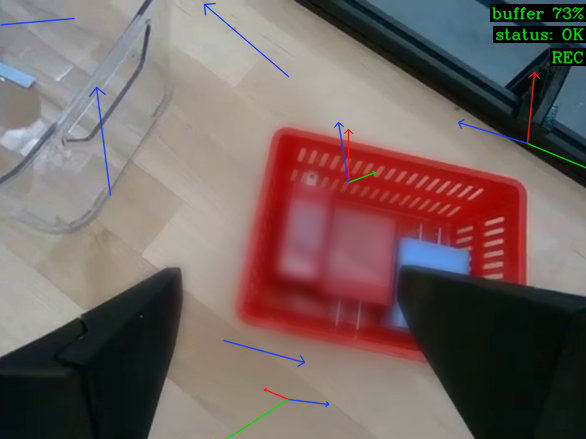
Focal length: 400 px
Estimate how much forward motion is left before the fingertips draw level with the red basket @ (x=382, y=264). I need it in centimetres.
12.1 cm
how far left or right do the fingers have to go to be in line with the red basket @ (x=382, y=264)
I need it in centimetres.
6.5 cm right
